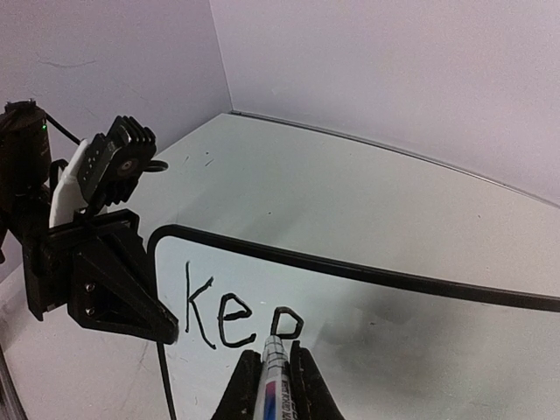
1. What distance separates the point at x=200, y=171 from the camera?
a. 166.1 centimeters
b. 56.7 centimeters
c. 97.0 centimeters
b.
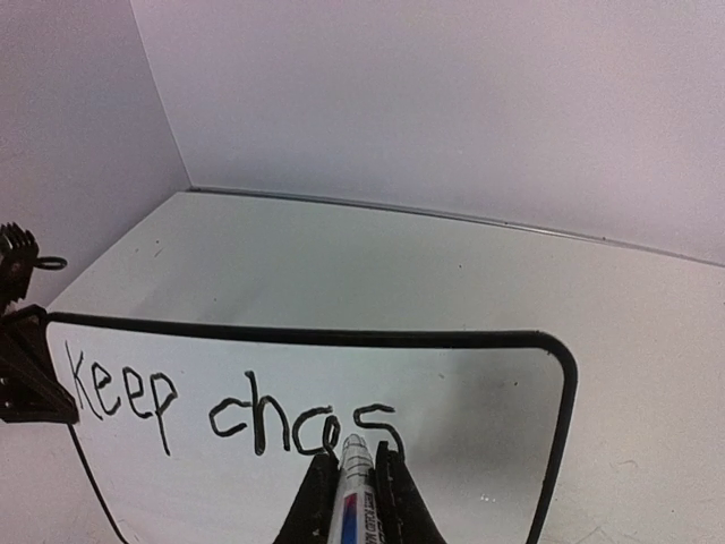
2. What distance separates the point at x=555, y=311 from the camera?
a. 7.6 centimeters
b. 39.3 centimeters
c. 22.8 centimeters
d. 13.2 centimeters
b.
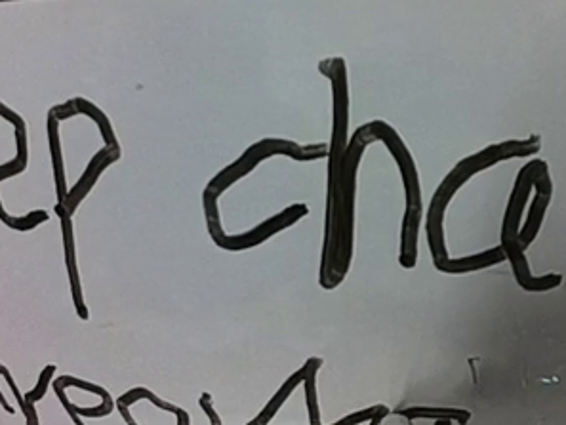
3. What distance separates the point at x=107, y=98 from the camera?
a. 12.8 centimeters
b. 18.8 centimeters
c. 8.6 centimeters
a.
